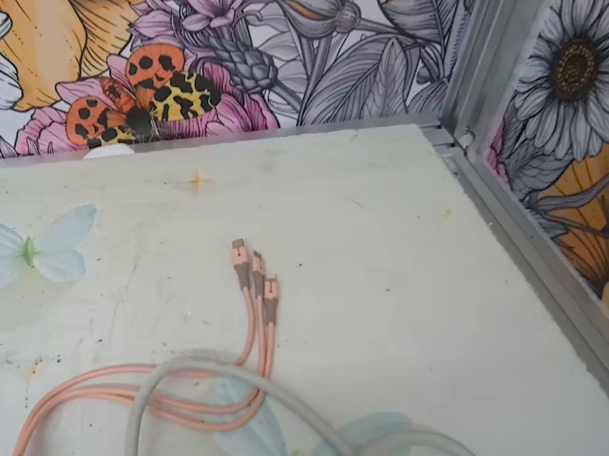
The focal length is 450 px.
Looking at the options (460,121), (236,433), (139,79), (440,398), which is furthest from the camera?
(460,121)

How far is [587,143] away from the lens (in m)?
0.400

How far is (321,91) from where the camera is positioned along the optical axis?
0.471 metres

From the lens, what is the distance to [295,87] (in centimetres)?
46.0

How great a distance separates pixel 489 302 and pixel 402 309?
0.170 feet

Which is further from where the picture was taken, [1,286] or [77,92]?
[77,92]

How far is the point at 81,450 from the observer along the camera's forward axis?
204 mm

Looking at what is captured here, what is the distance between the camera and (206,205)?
1.165 feet

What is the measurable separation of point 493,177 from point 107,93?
36.7 centimetres

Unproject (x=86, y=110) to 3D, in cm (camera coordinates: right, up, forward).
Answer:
(-21.0, 10.8, 41.2)

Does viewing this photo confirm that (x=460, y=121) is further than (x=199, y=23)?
Yes

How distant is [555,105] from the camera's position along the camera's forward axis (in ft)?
1.406

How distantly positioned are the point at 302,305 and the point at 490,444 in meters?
0.116

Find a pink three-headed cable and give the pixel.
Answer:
[258, 292]

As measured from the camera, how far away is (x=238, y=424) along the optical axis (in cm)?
22.8

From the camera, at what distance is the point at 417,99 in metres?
0.503

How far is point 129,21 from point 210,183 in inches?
5.84

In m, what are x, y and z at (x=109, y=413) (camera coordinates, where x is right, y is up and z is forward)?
(-0.105, -0.096, 0.222)
